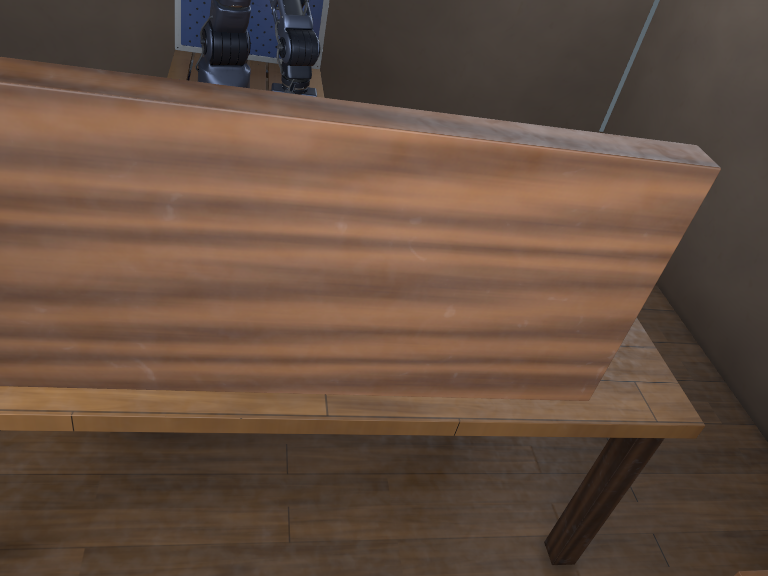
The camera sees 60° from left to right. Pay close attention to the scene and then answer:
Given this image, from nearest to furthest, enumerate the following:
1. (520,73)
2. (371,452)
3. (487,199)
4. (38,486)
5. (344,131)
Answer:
(344,131), (487,199), (38,486), (371,452), (520,73)

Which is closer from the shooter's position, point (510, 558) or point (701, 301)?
point (510, 558)

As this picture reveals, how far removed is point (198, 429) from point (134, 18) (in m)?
2.791

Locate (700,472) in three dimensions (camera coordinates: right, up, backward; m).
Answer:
(1.200, -0.700, -2.518)

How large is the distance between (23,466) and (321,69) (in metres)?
2.565

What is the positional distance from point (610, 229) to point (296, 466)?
1718mm

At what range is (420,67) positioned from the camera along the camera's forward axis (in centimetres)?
378.8

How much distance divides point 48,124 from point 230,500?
1717mm

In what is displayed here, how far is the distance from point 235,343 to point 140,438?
64.12 inches

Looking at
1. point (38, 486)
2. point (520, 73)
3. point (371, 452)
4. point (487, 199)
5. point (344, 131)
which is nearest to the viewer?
point (344, 131)

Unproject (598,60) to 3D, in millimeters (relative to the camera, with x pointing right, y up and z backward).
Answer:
(1263, 1339, -3909)

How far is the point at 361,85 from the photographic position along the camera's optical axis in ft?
12.495

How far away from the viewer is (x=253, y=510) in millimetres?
2040

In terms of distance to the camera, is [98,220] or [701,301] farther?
[701,301]

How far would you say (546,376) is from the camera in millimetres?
830

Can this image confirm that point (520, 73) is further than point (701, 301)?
Yes

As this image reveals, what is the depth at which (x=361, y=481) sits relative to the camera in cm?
219.6

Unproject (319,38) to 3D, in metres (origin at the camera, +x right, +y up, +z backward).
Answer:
(-0.252, 0.974, -2.592)

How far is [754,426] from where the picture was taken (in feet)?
9.116

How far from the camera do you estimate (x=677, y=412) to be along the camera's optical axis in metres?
1.637

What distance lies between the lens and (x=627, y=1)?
370.7 cm

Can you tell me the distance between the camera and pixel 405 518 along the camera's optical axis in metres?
2.120

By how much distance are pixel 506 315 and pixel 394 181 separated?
0.226 m
